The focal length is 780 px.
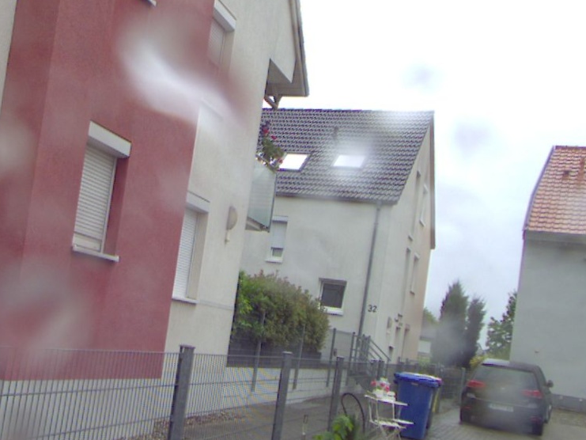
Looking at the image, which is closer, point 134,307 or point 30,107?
point 30,107

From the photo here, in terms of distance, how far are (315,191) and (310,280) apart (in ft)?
9.42

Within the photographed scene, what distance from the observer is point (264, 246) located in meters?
27.0

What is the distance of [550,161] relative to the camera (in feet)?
110

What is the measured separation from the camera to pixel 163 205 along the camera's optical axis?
9.39 metres

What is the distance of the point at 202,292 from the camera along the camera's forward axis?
39.6 feet

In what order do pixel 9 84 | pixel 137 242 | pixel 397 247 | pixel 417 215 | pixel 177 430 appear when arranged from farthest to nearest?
pixel 417 215, pixel 397 247, pixel 177 430, pixel 137 242, pixel 9 84

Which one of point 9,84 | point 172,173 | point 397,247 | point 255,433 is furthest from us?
point 397,247

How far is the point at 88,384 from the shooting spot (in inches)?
318

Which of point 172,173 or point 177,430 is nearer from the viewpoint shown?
point 172,173

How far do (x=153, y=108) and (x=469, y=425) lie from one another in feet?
40.4

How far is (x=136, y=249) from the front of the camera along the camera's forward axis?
8.83 meters

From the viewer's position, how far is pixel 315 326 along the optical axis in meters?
19.1

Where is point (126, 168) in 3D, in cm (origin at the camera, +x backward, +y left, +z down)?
(-857, 185, -56)

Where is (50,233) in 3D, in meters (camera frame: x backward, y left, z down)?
(-7.16, 2.30, 0.11)

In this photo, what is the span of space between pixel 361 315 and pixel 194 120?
16.5 m

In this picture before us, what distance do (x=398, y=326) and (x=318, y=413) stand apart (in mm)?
20676

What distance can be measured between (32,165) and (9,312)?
4.33 feet

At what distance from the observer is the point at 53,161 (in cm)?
717

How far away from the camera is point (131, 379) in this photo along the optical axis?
29.5 ft

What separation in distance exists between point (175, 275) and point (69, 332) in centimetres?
242

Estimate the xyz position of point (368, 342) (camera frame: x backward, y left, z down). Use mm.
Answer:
(-25221, -2312, 3712)

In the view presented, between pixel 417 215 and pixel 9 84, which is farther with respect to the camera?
pixel 417 215
